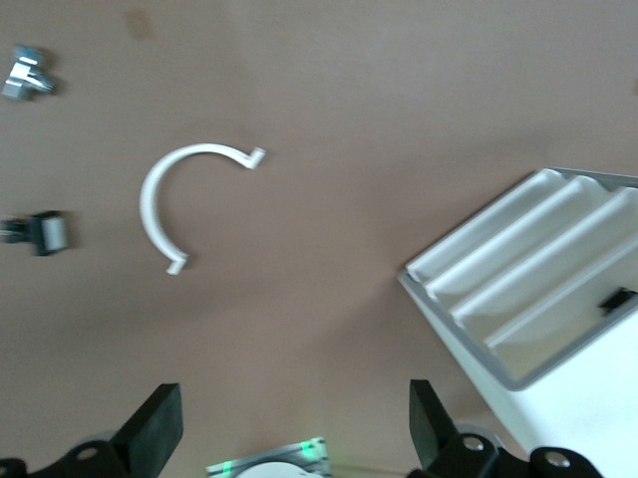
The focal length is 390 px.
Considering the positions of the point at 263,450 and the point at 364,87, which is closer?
the point at 364,87

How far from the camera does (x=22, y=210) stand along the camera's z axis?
0.467m

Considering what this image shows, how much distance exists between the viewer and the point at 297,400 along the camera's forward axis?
616 mm

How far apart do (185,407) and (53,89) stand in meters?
0.462

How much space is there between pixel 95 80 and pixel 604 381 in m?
0.595

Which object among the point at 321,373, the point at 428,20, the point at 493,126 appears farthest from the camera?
the point at 321,373

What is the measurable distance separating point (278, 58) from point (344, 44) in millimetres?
84

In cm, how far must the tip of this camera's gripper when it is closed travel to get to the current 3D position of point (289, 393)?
48.0

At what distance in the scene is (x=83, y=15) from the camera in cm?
42.2

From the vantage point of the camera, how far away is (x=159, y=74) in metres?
0.451

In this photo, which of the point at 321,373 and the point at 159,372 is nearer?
the point at 159,372

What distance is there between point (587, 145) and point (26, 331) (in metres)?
0.838

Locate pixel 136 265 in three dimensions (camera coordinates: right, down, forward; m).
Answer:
(-0.247, 0.029, 0.510)

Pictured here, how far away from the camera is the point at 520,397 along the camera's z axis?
1.028 feet

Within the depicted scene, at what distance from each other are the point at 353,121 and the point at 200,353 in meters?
0.391

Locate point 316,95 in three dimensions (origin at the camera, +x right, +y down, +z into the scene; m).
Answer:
(-0.007, -0.188, 0.489)

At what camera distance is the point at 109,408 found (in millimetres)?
562

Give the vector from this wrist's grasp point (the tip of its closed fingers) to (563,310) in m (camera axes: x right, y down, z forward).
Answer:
(0.248, 0.004, 0.212)

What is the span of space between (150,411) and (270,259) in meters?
0.416

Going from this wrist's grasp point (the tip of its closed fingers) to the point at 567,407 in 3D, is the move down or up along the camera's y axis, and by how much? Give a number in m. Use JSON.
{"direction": "down", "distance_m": 0.075}

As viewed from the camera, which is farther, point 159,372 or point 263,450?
point 263,450

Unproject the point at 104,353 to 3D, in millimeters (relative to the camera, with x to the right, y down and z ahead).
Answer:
(-305, 154, 536)

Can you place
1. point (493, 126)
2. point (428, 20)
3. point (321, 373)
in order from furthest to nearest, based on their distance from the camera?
point (321, 373)
point (493, 126)
point (428, 20)

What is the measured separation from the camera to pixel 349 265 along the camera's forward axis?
0.564 meters

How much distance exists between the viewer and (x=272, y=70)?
0.472 meters

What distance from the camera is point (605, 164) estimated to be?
59.1cm

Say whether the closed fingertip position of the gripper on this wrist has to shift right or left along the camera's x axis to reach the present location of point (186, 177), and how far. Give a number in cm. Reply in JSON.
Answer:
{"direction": "left", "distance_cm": 16.2}
